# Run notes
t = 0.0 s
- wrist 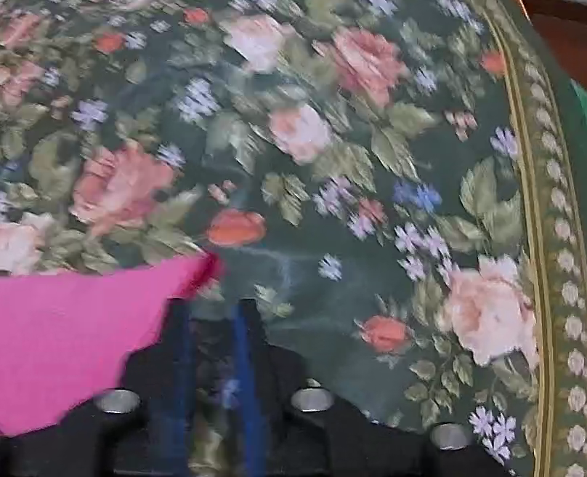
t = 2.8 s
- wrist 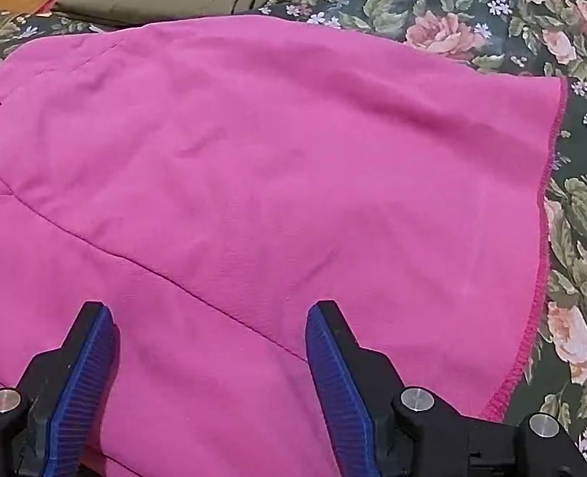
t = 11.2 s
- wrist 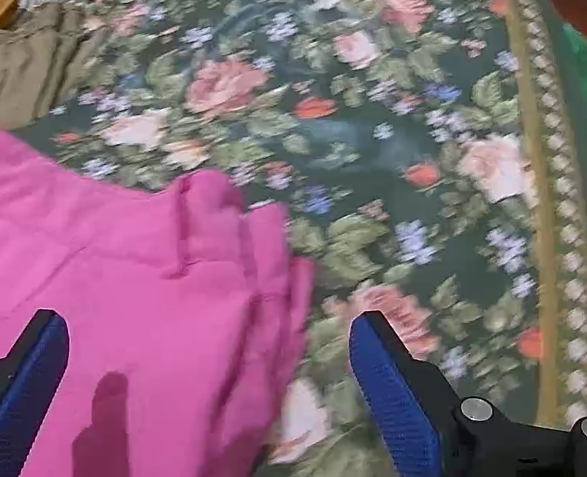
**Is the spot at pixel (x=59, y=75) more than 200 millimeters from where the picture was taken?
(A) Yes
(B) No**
(A)

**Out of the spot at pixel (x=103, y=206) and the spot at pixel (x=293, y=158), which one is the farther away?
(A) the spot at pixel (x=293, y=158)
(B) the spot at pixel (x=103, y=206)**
(A)

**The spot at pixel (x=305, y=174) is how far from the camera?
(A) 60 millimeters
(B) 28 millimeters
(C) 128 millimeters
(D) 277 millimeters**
(D)

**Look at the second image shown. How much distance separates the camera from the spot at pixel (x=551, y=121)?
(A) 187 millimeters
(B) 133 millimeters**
(A)

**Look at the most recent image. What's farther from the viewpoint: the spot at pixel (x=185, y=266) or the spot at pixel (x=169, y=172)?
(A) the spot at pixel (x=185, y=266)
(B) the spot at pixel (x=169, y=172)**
(B)

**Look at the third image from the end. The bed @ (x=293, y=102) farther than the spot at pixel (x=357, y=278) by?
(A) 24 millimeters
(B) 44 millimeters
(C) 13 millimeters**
(B)

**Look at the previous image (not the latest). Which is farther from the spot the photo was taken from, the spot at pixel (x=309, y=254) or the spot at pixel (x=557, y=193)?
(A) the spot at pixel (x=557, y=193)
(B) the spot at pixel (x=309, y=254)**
(A)

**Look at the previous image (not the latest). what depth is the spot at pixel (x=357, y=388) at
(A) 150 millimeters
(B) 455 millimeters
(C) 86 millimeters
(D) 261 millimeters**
(C)

